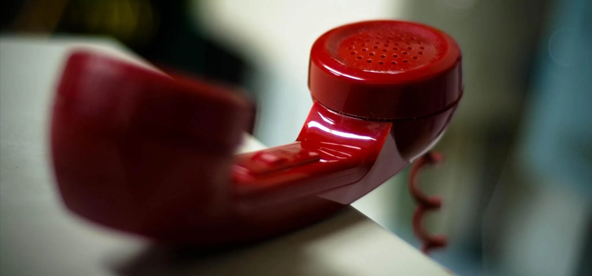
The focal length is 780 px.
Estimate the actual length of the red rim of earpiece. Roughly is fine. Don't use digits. Sixty-three millimetres.
